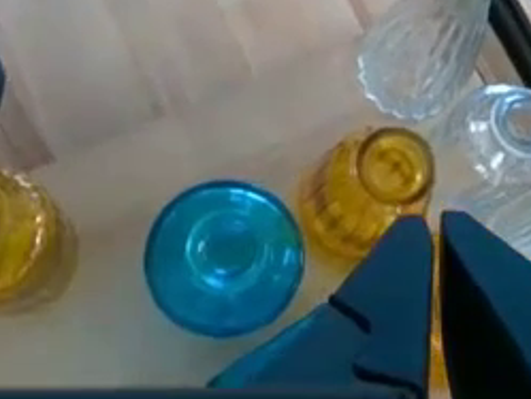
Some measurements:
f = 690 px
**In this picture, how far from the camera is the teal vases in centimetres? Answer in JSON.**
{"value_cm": 29.3}

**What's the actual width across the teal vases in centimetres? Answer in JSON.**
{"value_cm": 6.9}

